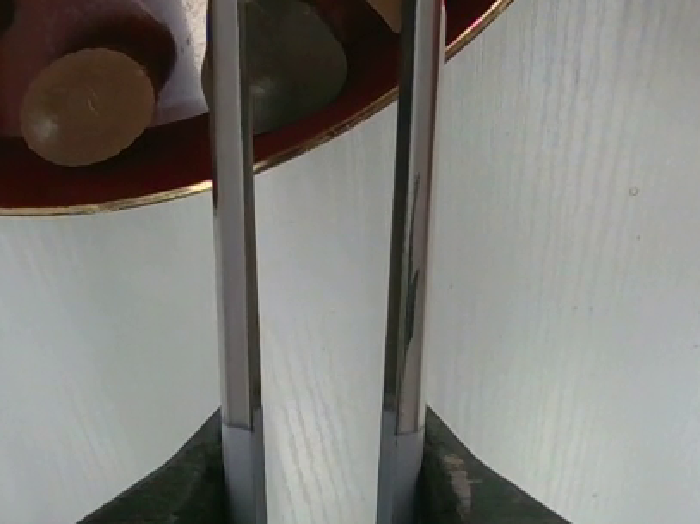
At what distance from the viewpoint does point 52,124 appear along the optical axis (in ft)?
0.581

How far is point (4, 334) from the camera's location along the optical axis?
0.770 feet

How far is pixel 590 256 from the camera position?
0.729 feet

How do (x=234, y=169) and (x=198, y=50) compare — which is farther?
(x=198, y=50)

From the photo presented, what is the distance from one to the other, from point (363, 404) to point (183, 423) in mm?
63

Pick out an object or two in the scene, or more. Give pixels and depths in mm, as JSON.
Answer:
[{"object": "round dark-red plate", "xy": [24, 188], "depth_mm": 184}]

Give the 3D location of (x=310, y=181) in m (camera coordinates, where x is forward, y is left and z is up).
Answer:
(0.209, 0.011, 0.022)

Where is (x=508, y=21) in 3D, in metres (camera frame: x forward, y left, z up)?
(0.188, -0.039, 0.059)

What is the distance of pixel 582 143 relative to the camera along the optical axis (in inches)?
8.04

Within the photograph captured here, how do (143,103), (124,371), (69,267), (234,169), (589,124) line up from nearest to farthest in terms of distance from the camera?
(234,169) → (143,103) → (589,124) → (69,267) → (124,371)

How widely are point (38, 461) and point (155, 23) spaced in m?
0.167

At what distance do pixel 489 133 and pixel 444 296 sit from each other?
0.173 ft

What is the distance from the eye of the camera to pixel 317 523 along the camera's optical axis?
0.282 metres

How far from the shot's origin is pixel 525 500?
0.303 feet

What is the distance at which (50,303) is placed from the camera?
22.9cm

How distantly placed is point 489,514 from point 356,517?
0.207 m

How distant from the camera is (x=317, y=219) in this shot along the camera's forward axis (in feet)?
0.706
